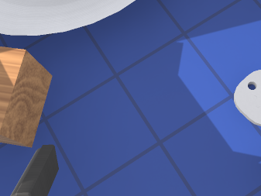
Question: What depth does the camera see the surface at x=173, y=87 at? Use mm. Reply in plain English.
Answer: It's 156 mm away.

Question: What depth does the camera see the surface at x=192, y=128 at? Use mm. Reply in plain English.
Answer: It's 149 mm away.

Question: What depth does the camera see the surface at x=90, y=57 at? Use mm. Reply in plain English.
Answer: It's 169 mm away.

